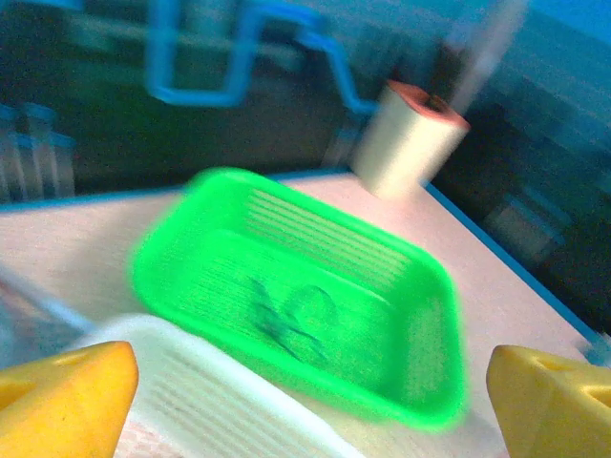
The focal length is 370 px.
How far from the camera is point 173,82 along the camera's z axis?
501 mm

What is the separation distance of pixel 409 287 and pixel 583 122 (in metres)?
0.486

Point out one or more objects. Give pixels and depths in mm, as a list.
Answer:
- green basket (400, 278): 553 mm

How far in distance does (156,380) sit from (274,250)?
0.894ft

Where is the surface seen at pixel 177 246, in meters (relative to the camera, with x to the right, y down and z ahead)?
(-0.152, 0.022, 0.441)

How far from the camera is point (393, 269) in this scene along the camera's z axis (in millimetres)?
552

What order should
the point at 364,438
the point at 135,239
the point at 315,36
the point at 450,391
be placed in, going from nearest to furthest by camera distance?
the point at 450,391 < the point at 364,438 < the point at 135,239 < the point at 315,36

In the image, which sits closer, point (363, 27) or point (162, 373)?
point (162, 373)

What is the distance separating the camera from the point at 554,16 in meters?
0.695

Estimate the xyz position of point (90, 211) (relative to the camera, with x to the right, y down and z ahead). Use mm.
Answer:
(-298, -24, 511)

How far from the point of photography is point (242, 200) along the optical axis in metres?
0.541

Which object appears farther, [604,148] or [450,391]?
[604,148]

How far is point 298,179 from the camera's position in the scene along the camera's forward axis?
74.8 centimetres

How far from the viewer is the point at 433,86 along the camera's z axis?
0.671 metres

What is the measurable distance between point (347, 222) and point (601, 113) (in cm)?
53.3

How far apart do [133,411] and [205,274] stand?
189mm

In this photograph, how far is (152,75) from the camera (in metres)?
0.480

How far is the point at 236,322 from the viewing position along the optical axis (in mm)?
461
